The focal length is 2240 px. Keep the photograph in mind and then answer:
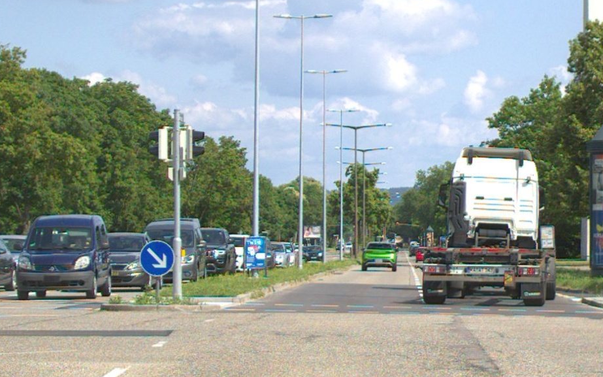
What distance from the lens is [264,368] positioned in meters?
20.2

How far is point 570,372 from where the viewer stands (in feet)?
65.3

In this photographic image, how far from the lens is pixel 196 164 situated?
4036 centimetres

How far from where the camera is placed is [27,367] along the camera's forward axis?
19.9 m

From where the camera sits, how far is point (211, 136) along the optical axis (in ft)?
132

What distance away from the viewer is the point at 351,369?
20.2 metres

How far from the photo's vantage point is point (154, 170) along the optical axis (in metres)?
37.6
